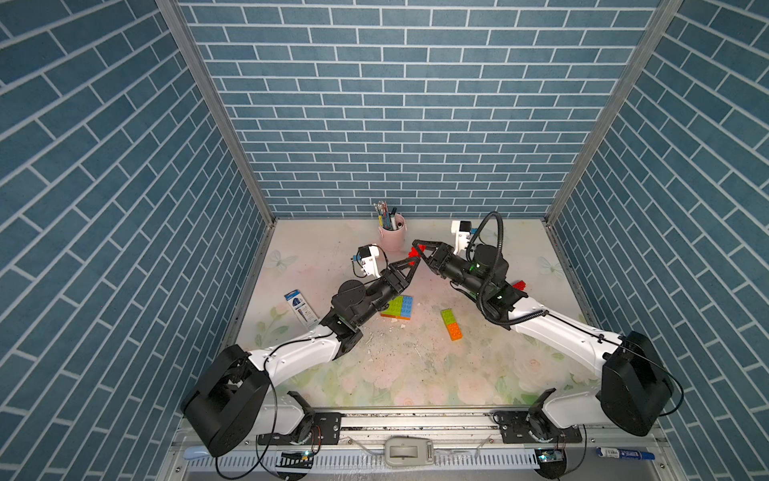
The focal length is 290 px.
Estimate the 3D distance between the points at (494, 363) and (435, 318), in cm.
21.8
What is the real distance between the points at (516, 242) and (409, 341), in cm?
59.7
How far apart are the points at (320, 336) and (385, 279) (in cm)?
18.3
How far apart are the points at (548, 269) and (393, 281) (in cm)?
70.9
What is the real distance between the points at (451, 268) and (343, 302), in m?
0.256
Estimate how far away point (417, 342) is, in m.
0.901
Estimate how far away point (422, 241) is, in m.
0.723
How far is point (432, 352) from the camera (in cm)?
88.3
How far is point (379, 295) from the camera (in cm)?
66.8
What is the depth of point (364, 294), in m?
0.591
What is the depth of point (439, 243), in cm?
69.6
